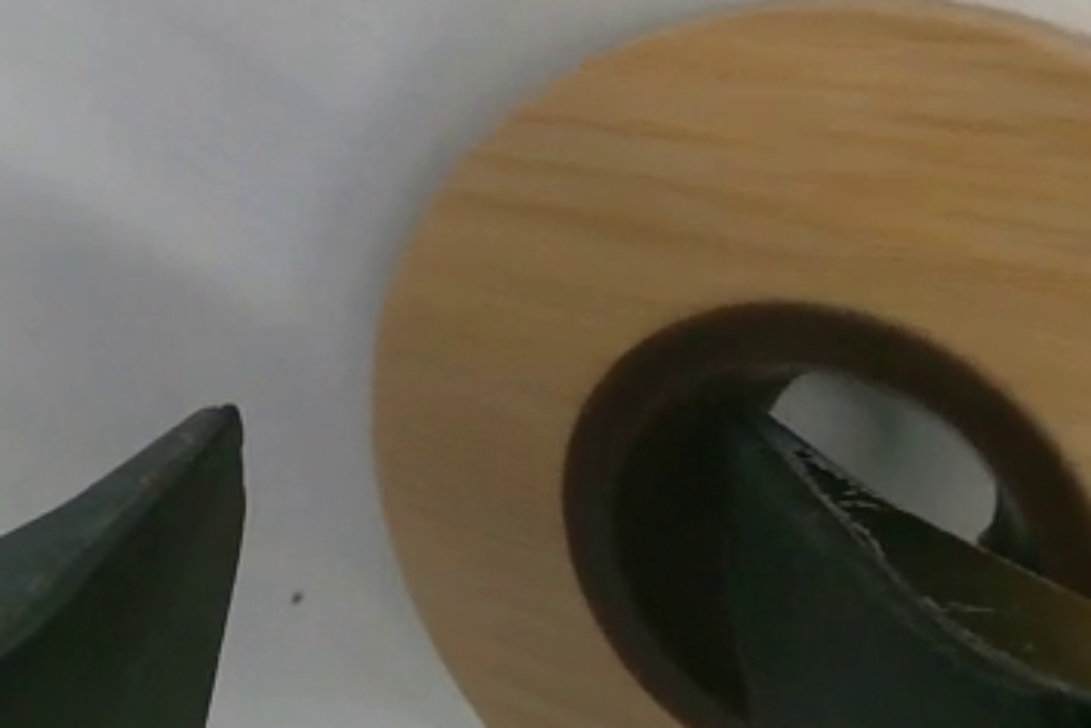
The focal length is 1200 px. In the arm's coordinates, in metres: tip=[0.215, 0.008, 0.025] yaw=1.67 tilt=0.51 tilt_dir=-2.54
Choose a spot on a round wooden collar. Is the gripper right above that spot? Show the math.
Round wooden collar: pixel (963, 176)
Going straight down, the gripper lands at: (478, 428)
Offset right in the image ≈ 0.050 m
Offset up in the image ≈ 0.040 m
Image right, in the arm's axes = (cos(yaw), sin(yaw)) = (cos(1.67), sin(1.67)) = (-0.099, 0.995)
Image up, in the arm's axes = (-sin(yaw), cos(yaw)) = (-0.995, -0.099)
Move = offset right * image right + offset up * image up = 0.050 * (-0.099, 0.995) + 0.040 * (-0.995, -0.099) = (-0.045, 0.046) m
New position = tip + move = (0.215, 0.008) + (-0.045, 0.046) = (0.170, 0.054) m
Length of the move = sqrt((-0.045)^2 + 0.046^2) = 0.064 m
Lined up (within 0.02 m)? 0.064 >= 0.02, so no
